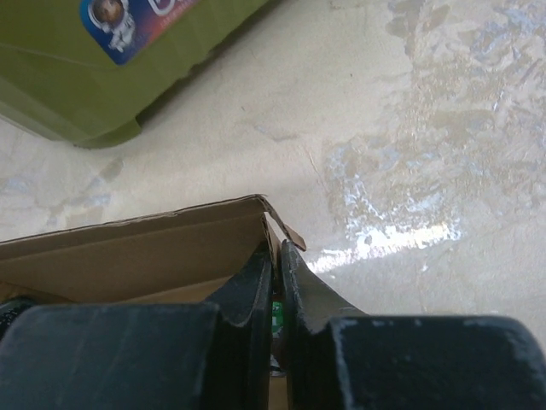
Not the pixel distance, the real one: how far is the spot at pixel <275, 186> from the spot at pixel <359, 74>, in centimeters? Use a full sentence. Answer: Measured point to point, the spot at pixel <275, 186> and the spot at pixel <359, 74> are 10.3 centimeters apart.
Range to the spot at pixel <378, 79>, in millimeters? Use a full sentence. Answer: Seen from the camera, the spot at pixel <378, 79> lies at a depth of 237 millimeters.
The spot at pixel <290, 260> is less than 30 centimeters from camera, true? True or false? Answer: True
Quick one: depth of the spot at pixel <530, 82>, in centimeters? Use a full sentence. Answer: In camera coordinates, the spot at pixel <530, 82> has a depth of 22.1 centimeters.
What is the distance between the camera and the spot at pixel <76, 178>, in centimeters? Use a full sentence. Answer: Seen from the camera, the spot at pixel <76, 178> lies at a depth of 24.8 centimeters.
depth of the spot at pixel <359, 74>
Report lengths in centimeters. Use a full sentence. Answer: The distance between the lens and the spot at pixel <359, 74> is 24.0 centimeters.
